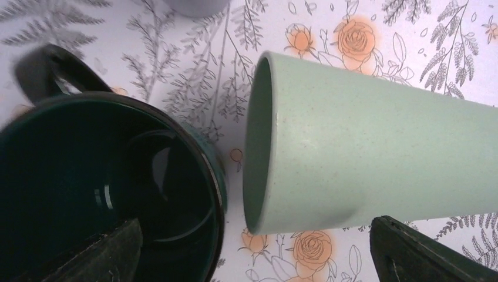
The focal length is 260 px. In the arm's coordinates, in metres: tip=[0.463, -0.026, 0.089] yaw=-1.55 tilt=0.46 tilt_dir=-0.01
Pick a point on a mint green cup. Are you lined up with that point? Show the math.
Mint green cup: at (375, 159)
Going straight down, the gripper lands at: (255, 231)
Offset right in the picture ~ 0.045 m
Offset up in the picture ~ 0.026 m
Picture right, in the arm's axes = (cos(yaw), sin(yaw)) = (cos(-1.55), sin(-1.55)) = (0.021, -1.000)
Picture up, in the arm's axes = (-sin(yaw), cos(yaw)) = (1.000, 0.021)
Move = offset right * picture right + offset up * picture up = 0.045 * (0.021, -1.000) + 0.026 * (1.000, 0.021) = (0.027, -0.044) m
Target = tip + move = (0.463, -0.026) + (0.027, -0.044) = (0.490, -0.070) m
Distance to move = sqrt(0.027**2 + (-0.044)**2) = 0.052 m
Lined up (within 0.02 m)? 0.052 >= 0.02, so no
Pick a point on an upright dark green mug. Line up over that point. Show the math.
Upright dark green mug: at (106, 187)
Going straight down, the gripper lands at: (255, 231)
Offset right in the picture ~ -0.087 m
Offset up in the picture ~ 0.009 m
Picture right, in the arm's axes = (cos(yaw), sin(yaw)) = (cos(-1.55), sin(-1.55)) = (0.021, -1.000)
Picture up, in the arm's axes = (-sin(yaw), cos(yaw)) = (1.000, 0.021)
Move = offset right * picture right + offset up * picture up = -0.087 * (0.021, -1.000) + 0.009 * (1.000, 0.021) = (0.007, 0.087) m
Target = tip + move = (0.463, -0.026) + (0.007, 0.087) = (0.470, 0.061) m
Distance to move = sqrt(0.007**2 + 0.087**2) = 0.087 m
Lined up already (within 0.02 m)? 0.087 >= 0.02, so no
